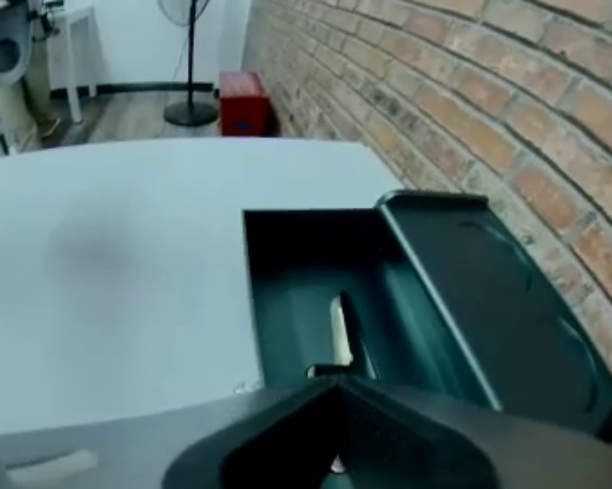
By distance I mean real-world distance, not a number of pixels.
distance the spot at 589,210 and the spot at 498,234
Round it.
6 inches
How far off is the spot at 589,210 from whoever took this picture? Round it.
9 inches
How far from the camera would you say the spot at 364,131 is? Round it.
25 inches
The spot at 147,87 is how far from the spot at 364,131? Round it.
93 inches
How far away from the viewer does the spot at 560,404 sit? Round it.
5 inches
